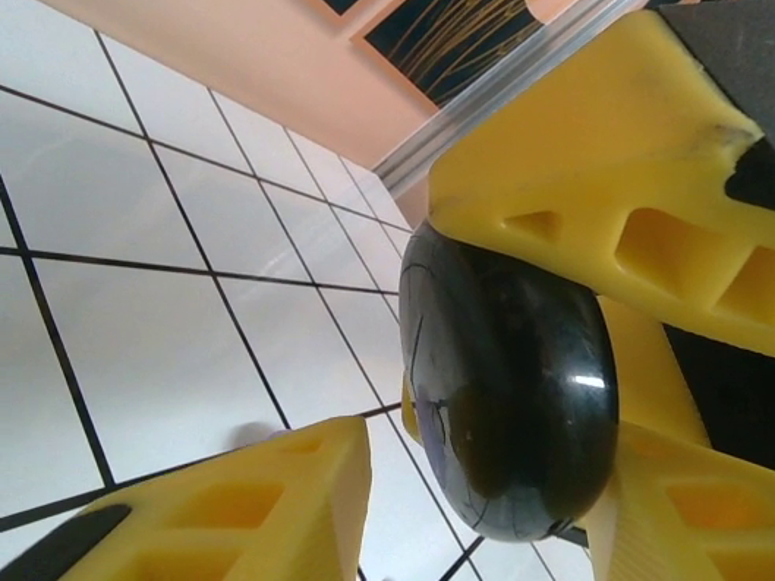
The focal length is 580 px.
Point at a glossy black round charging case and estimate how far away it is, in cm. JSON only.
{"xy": [506, 391], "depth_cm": 6.6}
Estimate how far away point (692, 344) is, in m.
0.132
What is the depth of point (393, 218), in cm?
68.1
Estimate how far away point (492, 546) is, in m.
0.379
